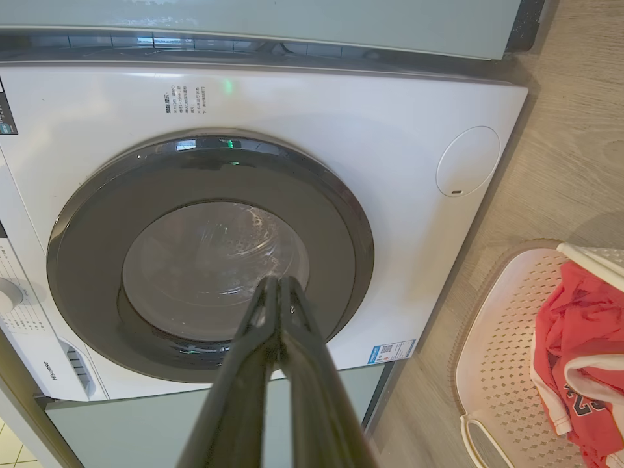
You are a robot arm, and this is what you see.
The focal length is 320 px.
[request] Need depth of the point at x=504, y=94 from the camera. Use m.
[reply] 0.481
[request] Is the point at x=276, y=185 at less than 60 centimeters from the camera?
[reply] Yep
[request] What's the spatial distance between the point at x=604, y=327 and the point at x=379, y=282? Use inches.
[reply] 12.2
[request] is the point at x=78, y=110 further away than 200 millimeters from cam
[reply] Yep
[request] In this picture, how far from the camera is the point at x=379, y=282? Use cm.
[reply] 61.5
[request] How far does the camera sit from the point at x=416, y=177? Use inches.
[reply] 20.2
